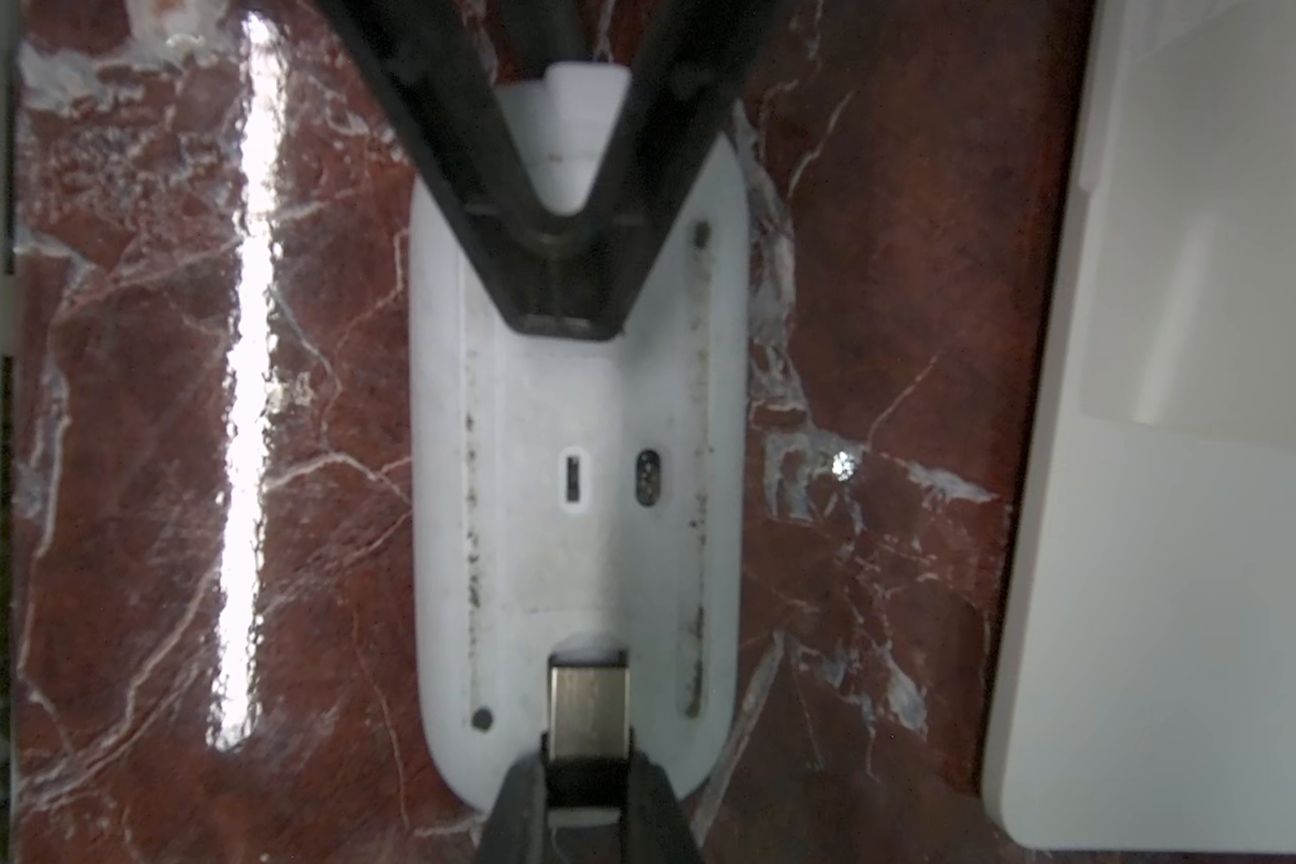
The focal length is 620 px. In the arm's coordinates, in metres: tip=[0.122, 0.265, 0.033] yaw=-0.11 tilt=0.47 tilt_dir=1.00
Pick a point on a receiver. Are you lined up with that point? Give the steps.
Receiver: pixel (588, 712)
Going straight down, the gripper lands at: (586, 794)
Gap right in the picture ≈ -0.001 m
Gap up in the picture ≈ 0.014 m
Picture right, in the arm's axes = (cos(yaw), sin(yaw)) = (cos(-0.11), sin(-0.11)) = (0.994, -0.110)
Picture up, in the arm's axes = (-sin(yaw), cos(yaw)) = (0.110, 0.994)
Move = gap right · picture right + gap up · picture up = -0.001 · (0.994, -0.110) + 0.014 · (0.110, 0.994) = (0.001, 0.014) m
Goal = tip + move = (0.122, 0.265) + (0.001, 0.014) = (0.123, 0.279) m
Distance to move = √(0.001² + 0.014²) = 0.014 m
Lined up (within 0.02 m)? 0.014 < 0.02, so yes
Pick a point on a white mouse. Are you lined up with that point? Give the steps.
White mouse: pixel (576, 494)
Going straight down, the gripper lands at: (586, 794)
Gap right in the picture ≈ -0.002 m
Gap up in the picture ≈ 0.044 m
Picture right, in the arm's axes = (cos(yaw), sin(yaw)) = (cos(-0.11), sin(-0.11)) = (0.994, -0.110)
Picture up, in the arm's axes = (-sin(yaw), cos(yaw)) = (0.110, 0.994)
Move = gap right · picture right + gap up · picture up = -0.002 · (0.994, -0.110) + 0.044 · (0.110, 0.994) = (0.003, 0.044) m
Goal = tip + move = (0.122, 0.265) + (0.003, 0.044) = (0.125, 0.309) m
Distance to move = √(0.003² + 0.044²) = 0.044 m
Lined up (within 0.02 m)? 0.044 ≥ 0.02, so no
